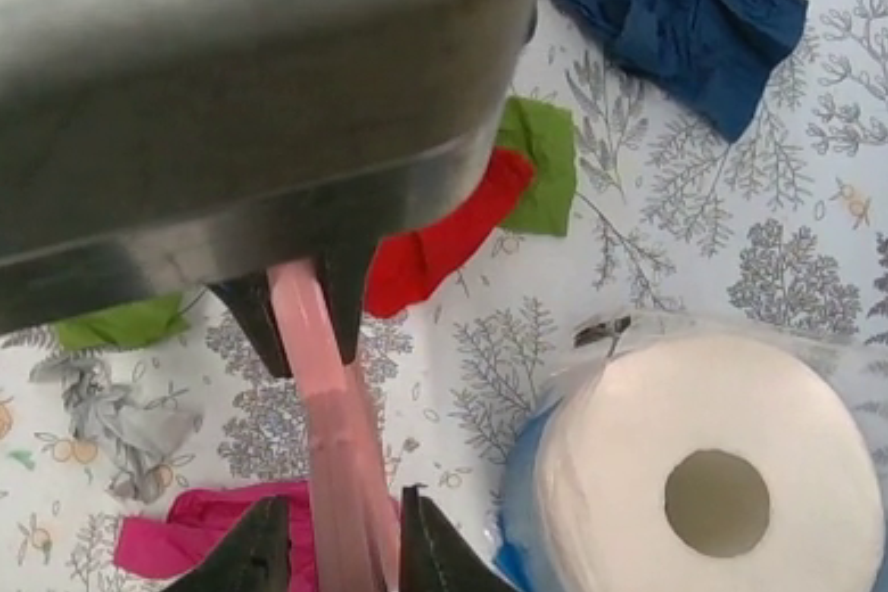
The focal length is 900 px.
[request] find the forward offset of the green scrap @ (536, 128) from the fingertips along the approach axis
Give it in m.
[reply] 0.265 m.
[request] Relative to where the hand is now, is the green scrap @ (536, 128) left or right?
[reply] Right.
